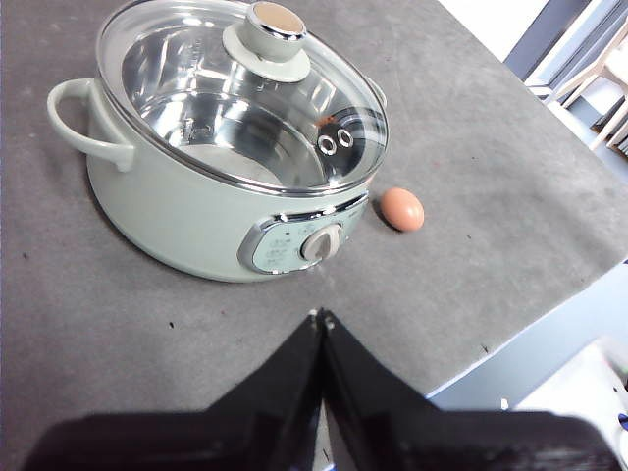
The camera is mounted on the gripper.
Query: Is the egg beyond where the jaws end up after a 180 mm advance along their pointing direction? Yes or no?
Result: Yes.
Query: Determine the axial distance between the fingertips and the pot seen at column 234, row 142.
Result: 375 mm.
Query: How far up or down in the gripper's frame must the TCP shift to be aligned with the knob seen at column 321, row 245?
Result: Down: 60 mm.
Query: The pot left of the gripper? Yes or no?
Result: Yes.
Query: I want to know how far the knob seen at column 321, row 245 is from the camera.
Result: 356 mm.
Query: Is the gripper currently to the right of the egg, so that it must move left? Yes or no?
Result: No.
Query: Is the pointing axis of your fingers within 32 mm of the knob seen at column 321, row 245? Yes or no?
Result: No.
